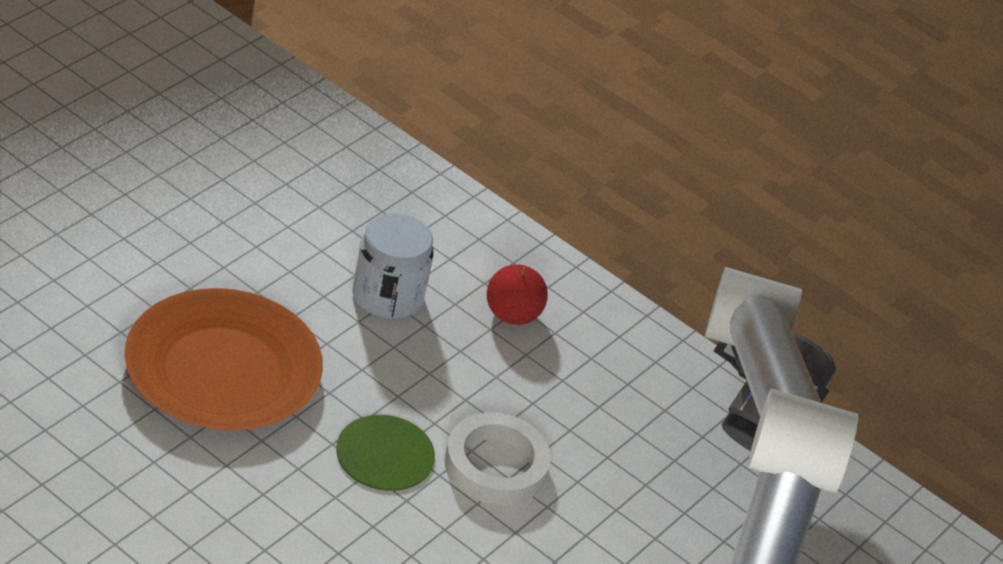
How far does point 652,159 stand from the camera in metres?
4.135

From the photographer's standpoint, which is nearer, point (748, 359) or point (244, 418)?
point (748, 359)

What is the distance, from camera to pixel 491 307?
8.921 feet

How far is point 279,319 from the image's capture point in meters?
2.660

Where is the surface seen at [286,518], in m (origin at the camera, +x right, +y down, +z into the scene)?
(-0.219, 0.241, 2.477)

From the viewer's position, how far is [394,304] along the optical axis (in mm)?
2692

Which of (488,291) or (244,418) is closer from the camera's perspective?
(244,418)

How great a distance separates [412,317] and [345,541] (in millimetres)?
343

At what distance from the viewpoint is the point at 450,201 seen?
2876mm

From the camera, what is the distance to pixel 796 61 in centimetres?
441.0

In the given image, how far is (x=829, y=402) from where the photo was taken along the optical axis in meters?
3.777

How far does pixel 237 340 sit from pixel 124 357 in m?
0.133

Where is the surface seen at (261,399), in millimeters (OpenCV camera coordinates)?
(-255, 125, 2587)

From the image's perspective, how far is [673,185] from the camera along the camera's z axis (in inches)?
161.22

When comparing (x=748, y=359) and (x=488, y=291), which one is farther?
(x=488, y=291)

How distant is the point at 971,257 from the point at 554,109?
0.751m

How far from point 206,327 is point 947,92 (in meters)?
2.139
